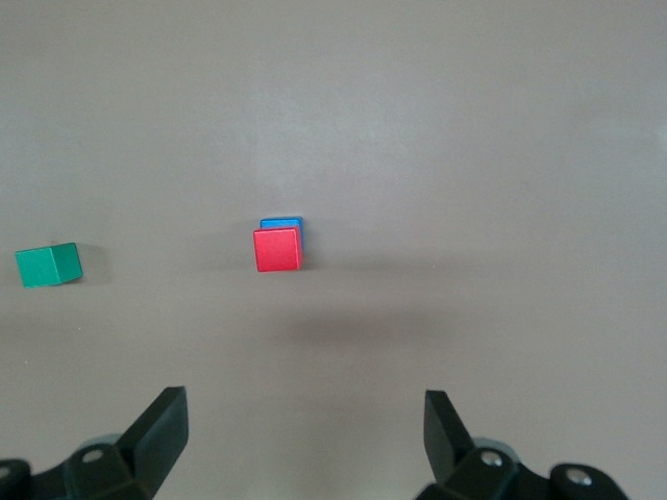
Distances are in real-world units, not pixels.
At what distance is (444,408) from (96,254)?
573mm

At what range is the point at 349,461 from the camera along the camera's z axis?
0.610 meters

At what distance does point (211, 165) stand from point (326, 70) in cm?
19.8

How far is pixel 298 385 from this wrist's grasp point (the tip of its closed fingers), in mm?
452

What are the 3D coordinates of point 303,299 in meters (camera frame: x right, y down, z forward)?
(-0.046, 0.068, 0.572)

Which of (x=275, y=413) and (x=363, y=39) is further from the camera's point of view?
(x=275, y=413)

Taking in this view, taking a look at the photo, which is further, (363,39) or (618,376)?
(618,376)

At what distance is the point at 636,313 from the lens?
57.3 centimetres

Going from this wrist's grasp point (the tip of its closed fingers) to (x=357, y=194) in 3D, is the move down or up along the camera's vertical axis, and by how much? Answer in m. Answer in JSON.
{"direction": "up", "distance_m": 0.138}

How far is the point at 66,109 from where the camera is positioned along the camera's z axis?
1.750 ft

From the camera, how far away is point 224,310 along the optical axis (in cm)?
57.5

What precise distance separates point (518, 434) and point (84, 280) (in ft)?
2.215

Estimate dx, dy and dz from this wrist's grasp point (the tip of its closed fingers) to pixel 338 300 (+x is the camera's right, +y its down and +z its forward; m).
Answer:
(0.014, 0.009, 0.408)

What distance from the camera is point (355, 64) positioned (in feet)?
1.716

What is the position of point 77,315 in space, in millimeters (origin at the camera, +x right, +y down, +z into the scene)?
(-373, 92, 577)

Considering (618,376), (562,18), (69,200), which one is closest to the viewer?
(562,18)

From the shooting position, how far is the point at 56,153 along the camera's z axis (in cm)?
54.3

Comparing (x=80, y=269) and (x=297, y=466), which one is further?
(x=297, y=466)

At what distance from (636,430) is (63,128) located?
929 millimetres

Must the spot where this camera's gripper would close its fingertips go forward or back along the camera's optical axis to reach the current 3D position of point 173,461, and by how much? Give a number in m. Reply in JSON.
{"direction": "back", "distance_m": 0.025}

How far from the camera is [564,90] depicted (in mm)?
527

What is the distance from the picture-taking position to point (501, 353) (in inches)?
22.95

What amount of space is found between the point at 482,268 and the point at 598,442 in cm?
33.0

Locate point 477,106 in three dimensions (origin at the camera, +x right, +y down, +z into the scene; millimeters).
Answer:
(187, -192, 531)

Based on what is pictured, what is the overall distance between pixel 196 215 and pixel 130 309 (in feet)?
0.558

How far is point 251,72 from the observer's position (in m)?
0.525

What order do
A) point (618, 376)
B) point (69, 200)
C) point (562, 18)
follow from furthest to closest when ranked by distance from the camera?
point (618, 376)
point (69, 200)
point (562, 18)
